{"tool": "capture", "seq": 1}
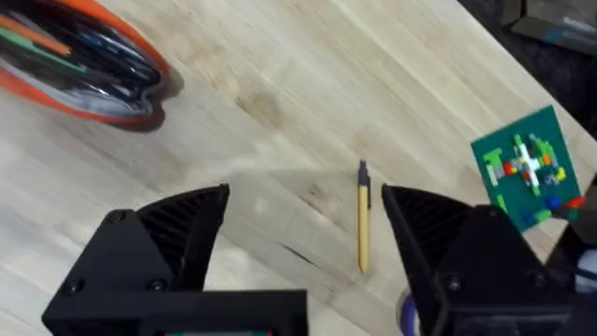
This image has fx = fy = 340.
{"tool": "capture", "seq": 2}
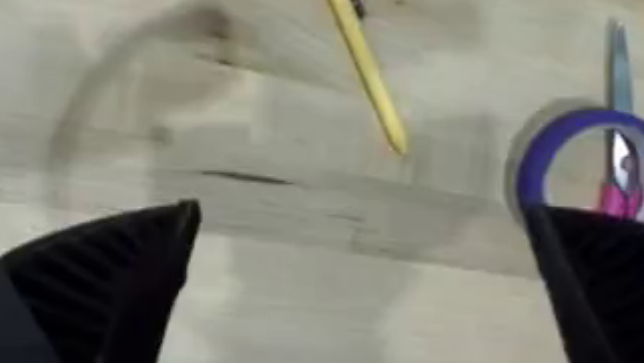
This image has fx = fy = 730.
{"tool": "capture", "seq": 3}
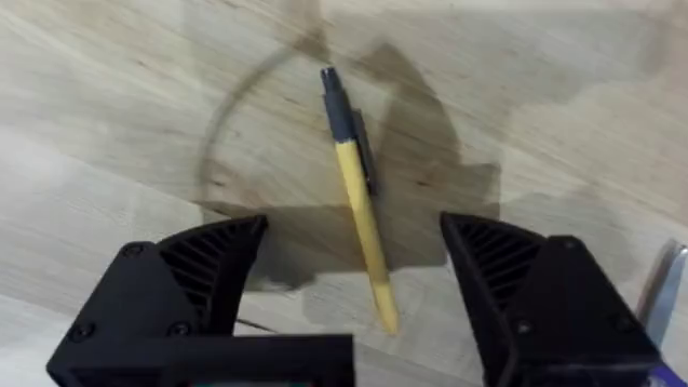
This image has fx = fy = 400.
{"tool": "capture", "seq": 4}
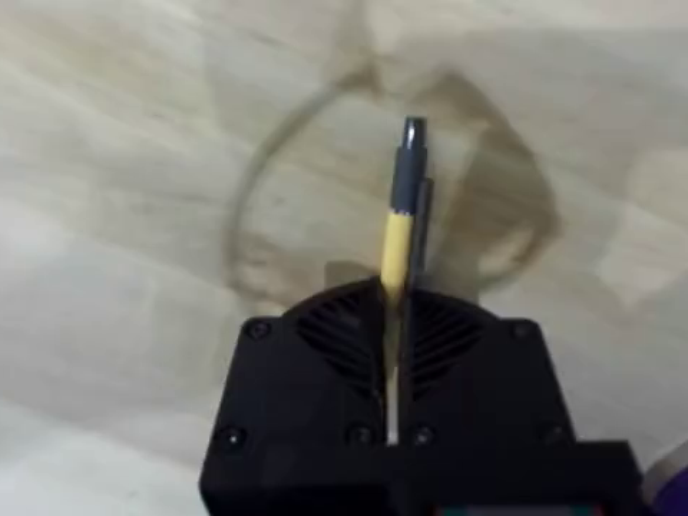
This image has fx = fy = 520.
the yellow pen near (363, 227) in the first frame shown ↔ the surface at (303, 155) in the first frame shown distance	12.2cm
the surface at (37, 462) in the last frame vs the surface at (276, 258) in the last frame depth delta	4.4cm
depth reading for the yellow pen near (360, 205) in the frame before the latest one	19.5cm
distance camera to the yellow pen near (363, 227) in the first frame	44.3cm
